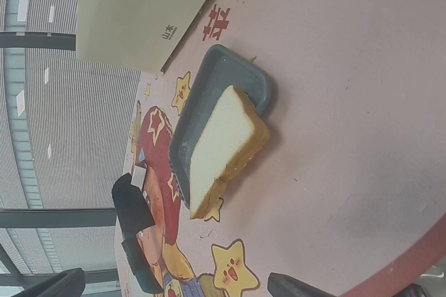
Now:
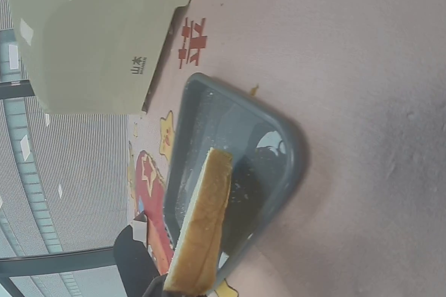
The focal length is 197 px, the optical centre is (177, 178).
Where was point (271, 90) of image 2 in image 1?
[263, 61]
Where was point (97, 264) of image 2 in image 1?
[74, 223]
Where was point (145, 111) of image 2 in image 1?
[163, 72]
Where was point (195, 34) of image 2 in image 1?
[220, 17]
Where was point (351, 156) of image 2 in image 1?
[300, 95]
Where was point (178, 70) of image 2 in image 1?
[201, 41]
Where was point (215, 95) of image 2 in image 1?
[228, 61]
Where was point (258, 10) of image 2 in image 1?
[266, 12]
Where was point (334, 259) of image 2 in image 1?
[289, 153]
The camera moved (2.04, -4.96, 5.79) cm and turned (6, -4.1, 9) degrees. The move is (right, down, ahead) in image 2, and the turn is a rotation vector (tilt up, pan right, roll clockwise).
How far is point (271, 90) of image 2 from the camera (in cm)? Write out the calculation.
In image 1: (263, 61)
Lens distortion: too large to triangulate
Depth ≈ 8.7 cm
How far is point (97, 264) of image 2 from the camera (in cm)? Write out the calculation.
In image 1: (74, 223)
Lens distortion: too large to triangulate
Depth ≈ 163.0 cm
